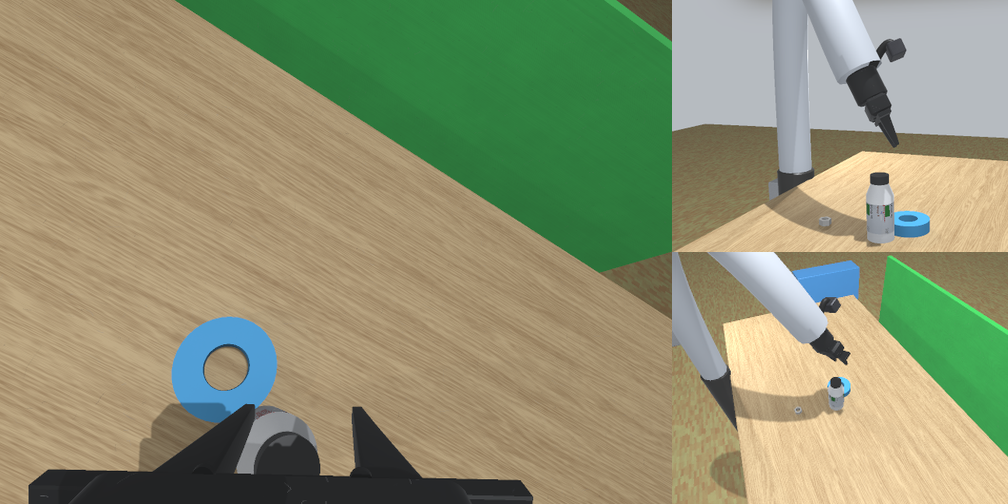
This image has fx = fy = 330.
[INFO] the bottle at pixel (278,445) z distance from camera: 16 centimeters
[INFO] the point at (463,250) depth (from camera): 37 centimeters
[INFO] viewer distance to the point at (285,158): 34 centimeters
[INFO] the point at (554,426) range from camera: 33 centimeters
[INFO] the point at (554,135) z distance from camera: 49 centimeters
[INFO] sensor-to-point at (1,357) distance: 22 centimeters
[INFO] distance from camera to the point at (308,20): 51 centimeters
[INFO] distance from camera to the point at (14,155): 26 centimeters
